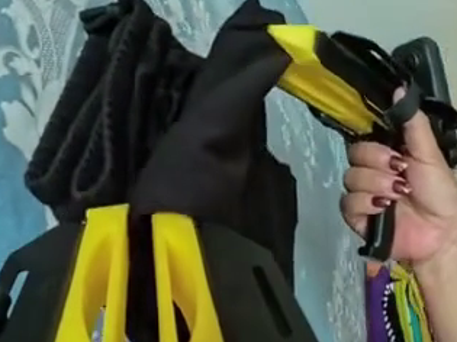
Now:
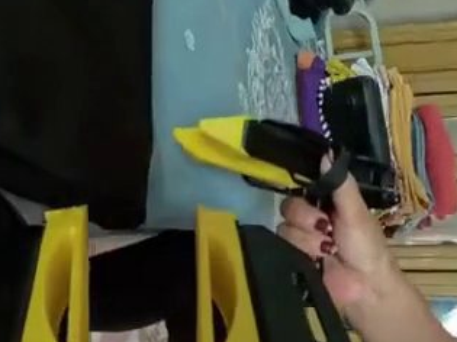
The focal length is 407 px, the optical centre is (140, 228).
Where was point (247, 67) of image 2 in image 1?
[331, 289]
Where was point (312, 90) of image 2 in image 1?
[378, 293]
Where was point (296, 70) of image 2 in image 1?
[365, 275]
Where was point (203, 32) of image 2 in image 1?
[307, 273]
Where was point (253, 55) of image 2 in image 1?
[335, 277]
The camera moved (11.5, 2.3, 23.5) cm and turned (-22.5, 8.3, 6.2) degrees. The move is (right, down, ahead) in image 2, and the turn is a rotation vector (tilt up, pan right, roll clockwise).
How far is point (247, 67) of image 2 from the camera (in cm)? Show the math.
Same point in image 1: (331, 289)
Lens distortion: too large to triangulate
Depth ≈ 64.6 cm
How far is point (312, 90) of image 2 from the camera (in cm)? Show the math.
Same point in image 1: (378, 293)
Lens distortion: too large to triangulate
Depth ≈ 97.6 cm
